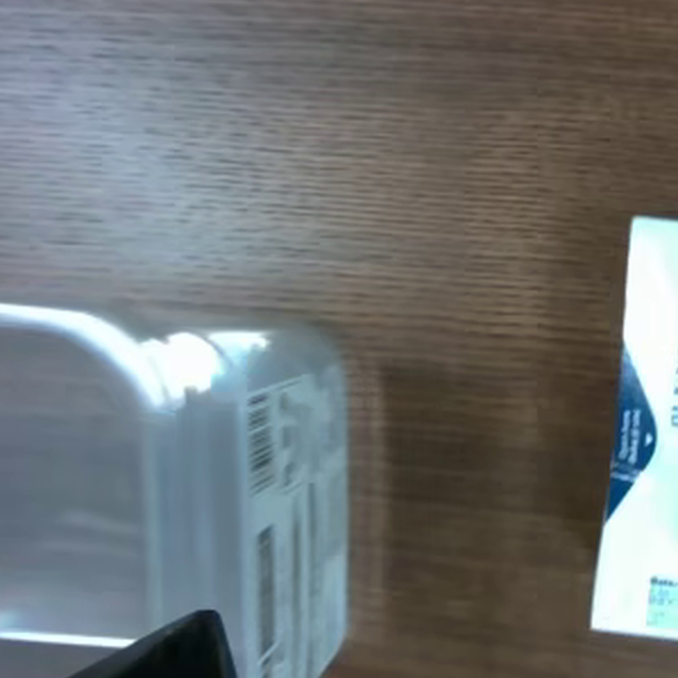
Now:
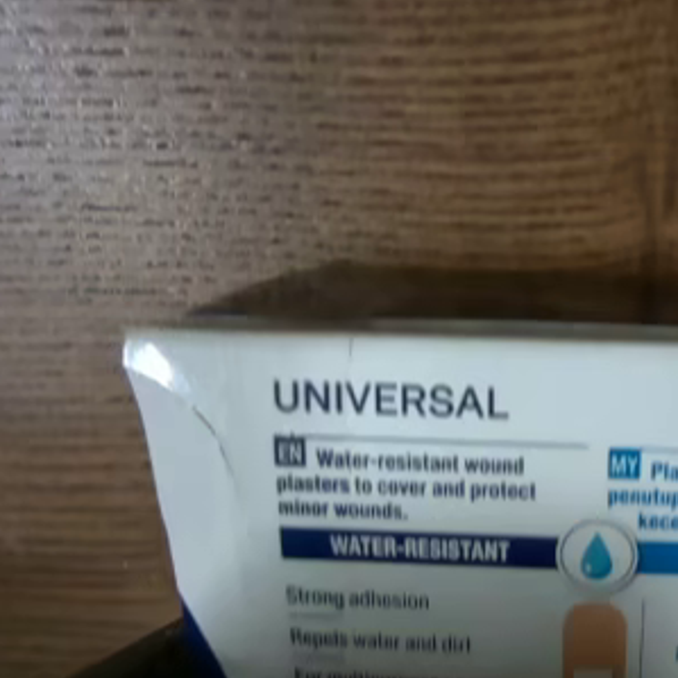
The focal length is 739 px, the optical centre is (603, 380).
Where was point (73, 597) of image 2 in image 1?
[481, 399]
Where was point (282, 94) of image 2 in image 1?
[649, 144]
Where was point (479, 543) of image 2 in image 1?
out of view
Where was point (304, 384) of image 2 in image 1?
out of view
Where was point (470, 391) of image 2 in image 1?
out of view
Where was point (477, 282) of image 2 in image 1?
out of view
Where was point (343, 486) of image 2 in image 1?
out of view
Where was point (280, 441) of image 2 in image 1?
out of view
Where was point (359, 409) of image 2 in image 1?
out of view
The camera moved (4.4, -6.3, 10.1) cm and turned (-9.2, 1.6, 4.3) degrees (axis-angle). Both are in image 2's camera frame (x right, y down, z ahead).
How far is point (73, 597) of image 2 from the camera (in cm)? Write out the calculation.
Same point in image 1: (481, 399)
Lens distortion: too large to triangulate
Depth ≈ 12.2 cm
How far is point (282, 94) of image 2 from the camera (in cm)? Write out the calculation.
Same point in image 1: (649, 144)
Lens distortion: small
Without the rotation = (649, 144) rotated by (9.2, -1.6, -4.3) degrees = (607, 3)
Shift in x = 607 - 282 = 325 px
Pixels from centre = 607 - 603 = 4 px
Depth = (focal length · move right - pixels from centre · move ahead) / shift = (739 · 4.4 - 4 · 10.1) / 325 = (3251.6 - 40.4) / 325 = 3211.2 / 325 = 9.9 cm
